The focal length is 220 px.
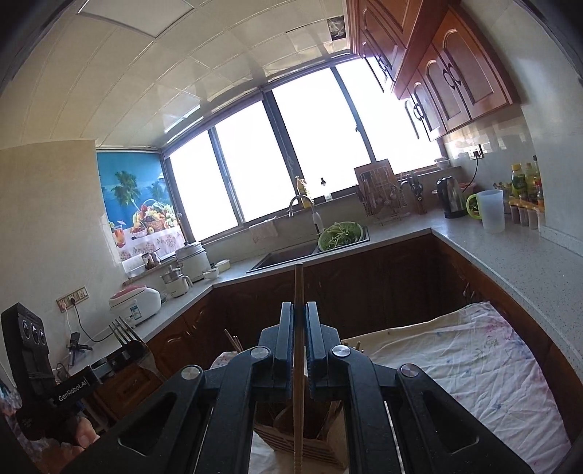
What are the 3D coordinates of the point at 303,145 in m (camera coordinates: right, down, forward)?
(0.063, -0.909, 1.799)

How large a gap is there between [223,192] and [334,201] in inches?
44.38

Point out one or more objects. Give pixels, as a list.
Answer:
- sink (287, 255)
- wooden chopstick (299, 287)

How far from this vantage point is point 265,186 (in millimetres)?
1999

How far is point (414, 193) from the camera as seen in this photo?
1337mm

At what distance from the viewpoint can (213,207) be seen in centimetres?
217.5

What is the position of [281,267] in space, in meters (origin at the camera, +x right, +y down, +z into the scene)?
(-0.086, 0.101, 1.320)

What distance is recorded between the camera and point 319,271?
126.3cm

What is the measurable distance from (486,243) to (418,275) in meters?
0.546

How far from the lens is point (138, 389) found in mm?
724

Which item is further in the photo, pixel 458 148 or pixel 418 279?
pixel 458 148

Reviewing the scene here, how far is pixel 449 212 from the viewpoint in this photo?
40.52 inches

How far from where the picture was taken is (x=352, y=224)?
1450mm

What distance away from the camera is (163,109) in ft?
4.532

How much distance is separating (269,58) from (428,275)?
1.932 m

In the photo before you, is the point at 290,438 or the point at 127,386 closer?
the point at 290,438

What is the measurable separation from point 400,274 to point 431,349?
815 millimetres

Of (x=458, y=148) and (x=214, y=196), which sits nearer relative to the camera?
(x=458, y=148)
